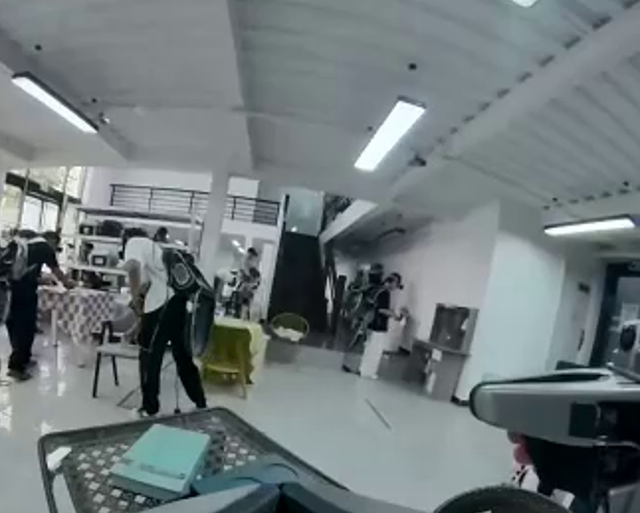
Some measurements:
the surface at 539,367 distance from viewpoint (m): 4.0
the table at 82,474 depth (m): 0.4
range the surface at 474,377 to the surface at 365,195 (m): 3.1
